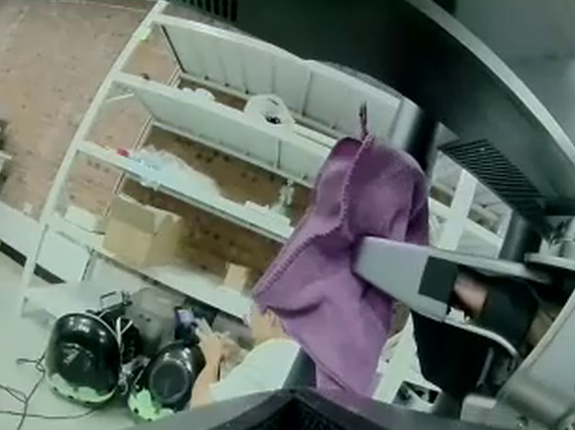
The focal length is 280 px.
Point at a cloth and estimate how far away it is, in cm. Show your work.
Position in the image: (339, 258)
Edge pixels: (308, 355), (384, 143)
Span in pixels = √((384 - 308)² + (355 - 143)²) = 225 px
Physical span ≈ 13.6 cm
Depth = focal length · physical span / span in pixels = 280 · 13.6 / 225 = 16.9 cm
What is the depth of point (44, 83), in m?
1.763
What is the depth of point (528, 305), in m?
0.092
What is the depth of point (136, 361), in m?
1.128
